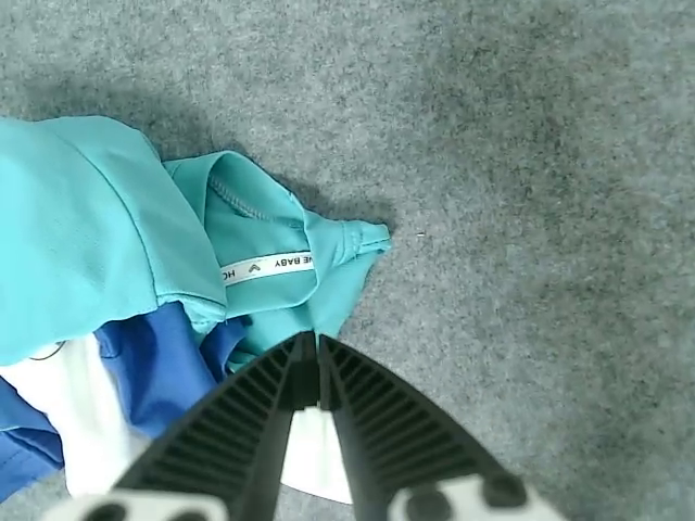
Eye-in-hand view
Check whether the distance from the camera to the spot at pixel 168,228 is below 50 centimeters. yep
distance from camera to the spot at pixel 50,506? 29.5 centimeters
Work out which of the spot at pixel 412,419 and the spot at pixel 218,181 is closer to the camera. the spot at pixel 412,419
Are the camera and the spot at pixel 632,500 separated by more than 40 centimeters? nope
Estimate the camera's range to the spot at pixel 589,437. 25.6 centimeters
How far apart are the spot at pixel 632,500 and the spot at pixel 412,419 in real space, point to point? 23.5 centimeters
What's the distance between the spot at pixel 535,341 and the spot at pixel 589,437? 5.8 centimeters
